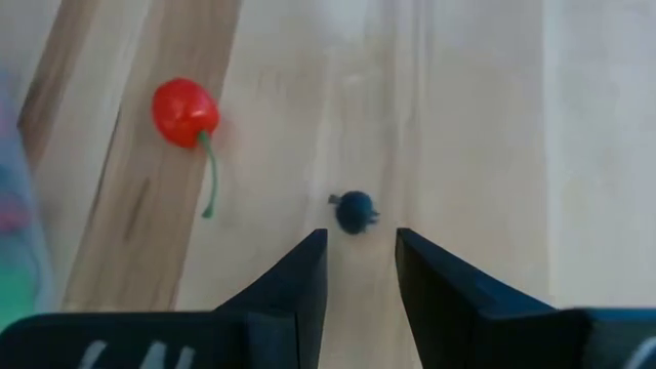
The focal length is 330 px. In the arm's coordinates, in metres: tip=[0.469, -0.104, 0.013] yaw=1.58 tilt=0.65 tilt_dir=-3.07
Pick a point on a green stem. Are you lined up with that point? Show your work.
Green stem: at (203, 136)
Spot straight below the gripper: (361, 247)
Offset right in the picture ~ -0.060 m
Offset up in the picture ~ 0.040 m
Picture right, in the arm's axes = (cos(yaw), sin(yaw)) = (cos(1.58), sin(1.58)) = (-0.009, 1.000)
Picture up, in the arm's axes = (-sin(yaw), cos(yaw)) = (-1.000, -0.009)
Move = offset right * picture right + offset up * picture up = -0.060 * (-0.009, 1.000) + 0.040 * (-1.000, -0.009) = (-0.039, -0.060) m
Goal = tip + move = (0.469, -0.104) + (-0.039, -0.060) = (0.430, -0.164) m
Distance to move = sqrt((-0.039)**2 + (-0.060)**2) = 0.072 m
Lined up (within 0.02 m)? 0.072 >= 0.02, so no
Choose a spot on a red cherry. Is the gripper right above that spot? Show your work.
Red cherry: at (186, 111)
Spot straight below the gripper: (361, 247)
Offset right in the picture ~ -0.064 m
Offset up in the picture ~ 0.047 m
Picture right, in the arm's axes = (cos(yaw), sin(yaw)) = (cos(1.58), sin(1.58)) = (-0.009, 1.000)
Picture up, in the arm's axes = (-sin(yaw), cos(yaw)) = (-1.000, -0.009)
Move = offset right * picture right + offset up * picture up = -0.064 * (-0.009, 1.000) + 0.047 * (-1.000, -0.009) = (-0.046, -0.064) m
Goal = tip + move = (0.469, -0.104) + (-0.046, -0.064) = (0.423, -0.168) m
Distance to move = sqrt((-0.046)**2 + (-0.064)**2) = 0.079 m
Lined up (within 0.02 m)? 0.079 >= 0.02, so no
